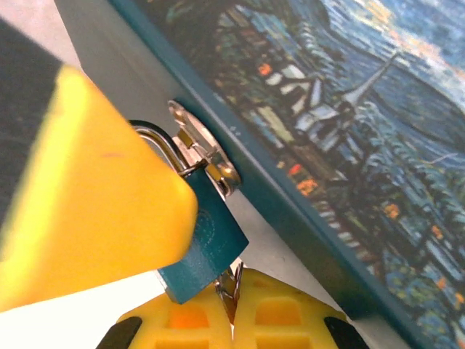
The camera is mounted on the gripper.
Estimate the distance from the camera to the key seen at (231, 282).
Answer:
Approx. 7.9 cm
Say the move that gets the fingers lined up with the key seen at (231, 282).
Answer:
Left by 0.1 cm; up by 1.2 cm
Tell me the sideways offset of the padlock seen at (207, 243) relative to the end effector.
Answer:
Left by 0.7 cm
